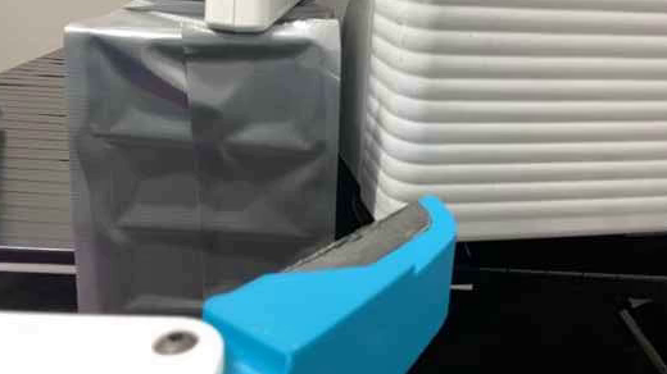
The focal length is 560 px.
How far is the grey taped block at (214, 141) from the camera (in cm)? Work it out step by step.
Real span ~ 9.9 cm
Opposite edges: (70, 147), (337, 137)
Span in pixels = sqrt((337 - 70)**2 + (147 - 137)**2) = 267 px
Depth = focal length * real span / span in pixels = 560 * 9.9 / 267 = 20.8 cm
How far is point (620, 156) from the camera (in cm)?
19.8
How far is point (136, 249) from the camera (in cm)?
22.4
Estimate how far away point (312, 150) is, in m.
0.206
